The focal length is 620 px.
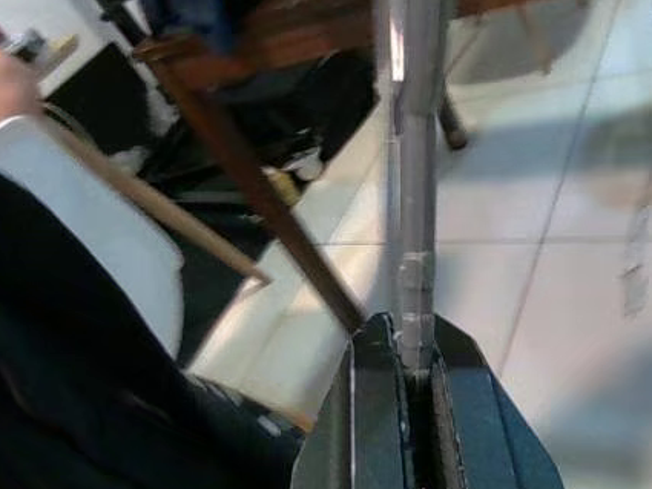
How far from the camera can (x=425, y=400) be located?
0.276 ft

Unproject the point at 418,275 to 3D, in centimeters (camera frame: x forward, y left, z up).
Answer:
(8.3, -1.2, -0.4)

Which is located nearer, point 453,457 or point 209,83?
point 453,457

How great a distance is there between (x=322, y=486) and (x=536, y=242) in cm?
117.4

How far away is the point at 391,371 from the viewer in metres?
0.082

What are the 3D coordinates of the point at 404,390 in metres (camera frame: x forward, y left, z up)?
(0.082, -0.010, -0.019)

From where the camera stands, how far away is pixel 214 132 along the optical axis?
92.4cm

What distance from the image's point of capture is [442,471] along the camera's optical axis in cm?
7.3

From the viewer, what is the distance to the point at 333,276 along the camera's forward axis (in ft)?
3.727

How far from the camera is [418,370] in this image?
86 mm

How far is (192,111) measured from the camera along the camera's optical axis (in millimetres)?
903

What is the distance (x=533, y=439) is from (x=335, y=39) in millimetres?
663

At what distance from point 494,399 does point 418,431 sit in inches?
0.45

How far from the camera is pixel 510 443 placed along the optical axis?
2.88 inches

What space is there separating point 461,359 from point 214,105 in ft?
2.855

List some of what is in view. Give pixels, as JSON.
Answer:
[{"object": "grey bar", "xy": [410, 117]}]

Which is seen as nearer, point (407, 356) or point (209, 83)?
point (407, 356)
